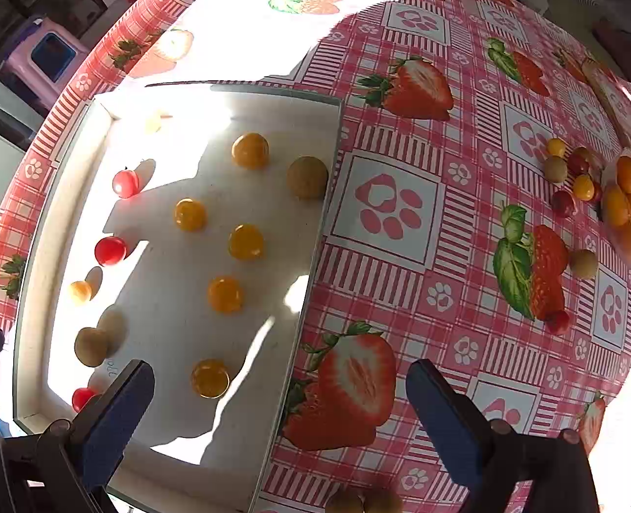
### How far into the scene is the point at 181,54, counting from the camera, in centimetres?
23.5 cm

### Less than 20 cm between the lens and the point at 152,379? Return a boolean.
True

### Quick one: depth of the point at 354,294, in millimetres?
184 mm

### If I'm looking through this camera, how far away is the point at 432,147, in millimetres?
208 mm

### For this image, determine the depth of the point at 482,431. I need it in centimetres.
6.4 cm

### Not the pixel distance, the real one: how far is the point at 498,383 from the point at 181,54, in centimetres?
39.8 cm

